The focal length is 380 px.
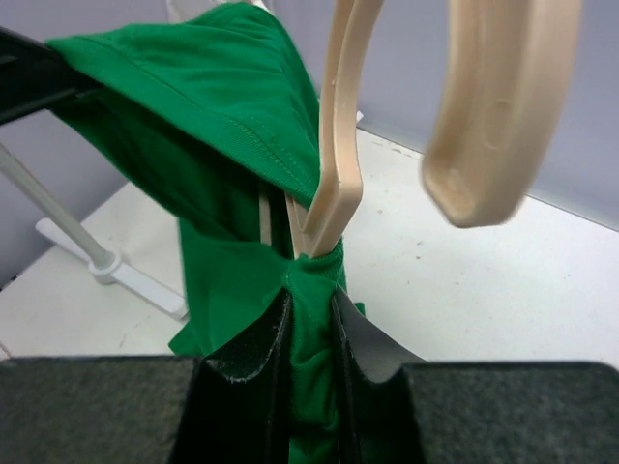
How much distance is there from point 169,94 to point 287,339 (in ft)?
0.451

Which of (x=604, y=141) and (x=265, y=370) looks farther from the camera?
(x=604, y=141)

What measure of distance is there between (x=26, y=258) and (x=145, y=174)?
26.16 inches

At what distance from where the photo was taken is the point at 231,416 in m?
0.048

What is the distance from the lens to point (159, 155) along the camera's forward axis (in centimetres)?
22.9

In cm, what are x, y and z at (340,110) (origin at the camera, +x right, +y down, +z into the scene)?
(0.7, -3.5, 10.5)

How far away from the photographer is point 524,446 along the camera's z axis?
2.9 centimetres

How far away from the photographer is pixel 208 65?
20.4 centimetres

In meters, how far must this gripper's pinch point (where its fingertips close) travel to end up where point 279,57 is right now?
0.142

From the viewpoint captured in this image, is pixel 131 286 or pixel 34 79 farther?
pixel 131 286

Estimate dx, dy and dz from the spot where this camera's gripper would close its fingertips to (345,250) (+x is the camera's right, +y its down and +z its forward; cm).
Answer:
(4.9, 0.3, 48.4)

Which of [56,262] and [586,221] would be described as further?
[56,262]

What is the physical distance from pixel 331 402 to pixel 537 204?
0.662 metres

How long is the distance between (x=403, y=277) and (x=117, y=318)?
18.16 inches

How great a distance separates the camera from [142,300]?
2.035ft

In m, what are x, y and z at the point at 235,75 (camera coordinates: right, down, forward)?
(-0.043, -0.085, 0.197)

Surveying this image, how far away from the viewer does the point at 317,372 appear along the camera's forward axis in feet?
0.359

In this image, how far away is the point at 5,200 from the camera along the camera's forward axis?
648 millimetres

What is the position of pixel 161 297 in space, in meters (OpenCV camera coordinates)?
(-0.246, 0.093, 0.596)

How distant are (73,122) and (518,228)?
2.051 ft

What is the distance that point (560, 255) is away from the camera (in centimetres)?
58.8

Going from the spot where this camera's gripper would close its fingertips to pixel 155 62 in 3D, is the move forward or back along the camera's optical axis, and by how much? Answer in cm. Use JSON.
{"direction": "forward", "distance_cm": 5.1}

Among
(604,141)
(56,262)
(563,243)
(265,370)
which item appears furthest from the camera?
(56,262)

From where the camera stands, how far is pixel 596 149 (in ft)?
1.860

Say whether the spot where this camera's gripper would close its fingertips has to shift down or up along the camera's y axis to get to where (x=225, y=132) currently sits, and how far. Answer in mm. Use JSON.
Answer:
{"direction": "up", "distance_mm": 63}

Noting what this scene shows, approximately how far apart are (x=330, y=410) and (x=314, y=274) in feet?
0.142

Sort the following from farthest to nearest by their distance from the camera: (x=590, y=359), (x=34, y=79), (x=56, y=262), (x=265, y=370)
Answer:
(x=56, y=262)
(x=590, y=359)
(x=34, y=79)
(x=265, y=370)
